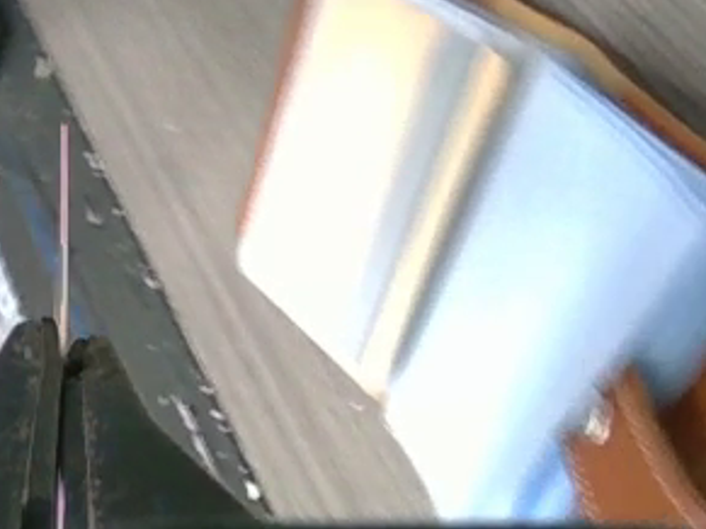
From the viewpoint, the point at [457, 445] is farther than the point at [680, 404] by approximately 5.2 cm.
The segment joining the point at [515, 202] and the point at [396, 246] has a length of 3.9 cm.
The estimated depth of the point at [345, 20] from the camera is 25.3 cm.
